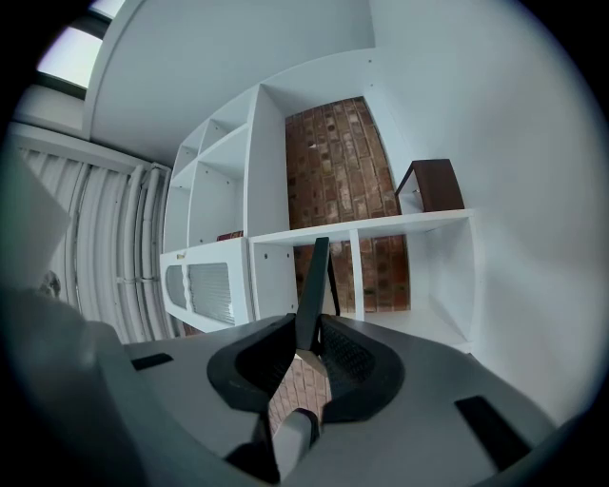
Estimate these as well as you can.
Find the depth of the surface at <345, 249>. 55.3 centimetres
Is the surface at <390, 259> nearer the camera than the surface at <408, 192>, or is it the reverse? the surface at <408, 192>
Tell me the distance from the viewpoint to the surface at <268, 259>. 38.8 centimetres
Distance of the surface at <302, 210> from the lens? 62.3 centimetres
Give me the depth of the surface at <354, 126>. 55.8 centimetres
